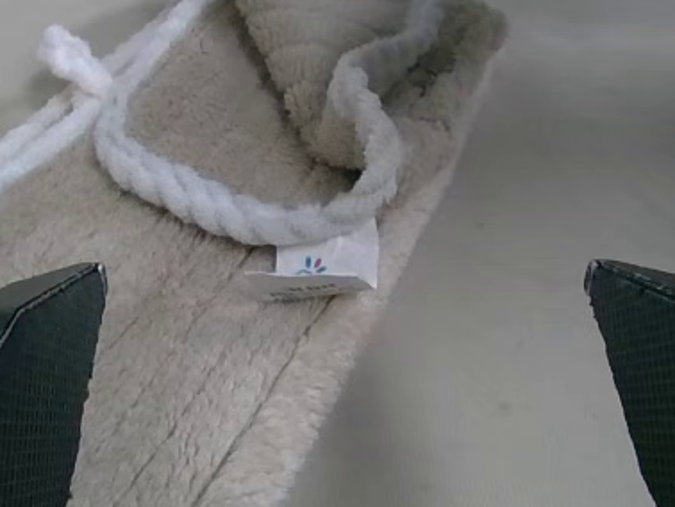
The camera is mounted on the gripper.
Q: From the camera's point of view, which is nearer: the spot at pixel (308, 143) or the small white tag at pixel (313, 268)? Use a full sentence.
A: The small white tag at pixel (313, 268) is closer to the camera.
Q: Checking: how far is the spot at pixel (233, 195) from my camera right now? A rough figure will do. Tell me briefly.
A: Close to 167 millimetres.
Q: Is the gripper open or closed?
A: It is open
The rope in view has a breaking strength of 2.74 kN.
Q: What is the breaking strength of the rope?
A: 2.74 kN
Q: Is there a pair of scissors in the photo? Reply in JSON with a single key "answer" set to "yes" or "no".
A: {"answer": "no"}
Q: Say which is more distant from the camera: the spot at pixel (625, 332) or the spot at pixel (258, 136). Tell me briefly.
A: That's the spot at pixel (258, 136).
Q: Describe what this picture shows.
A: A plush beige cloth with a white rope and a small white tag lies on a pale surface, seen between two dark gripper fingers.
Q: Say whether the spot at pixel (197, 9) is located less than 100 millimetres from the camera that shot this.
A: no
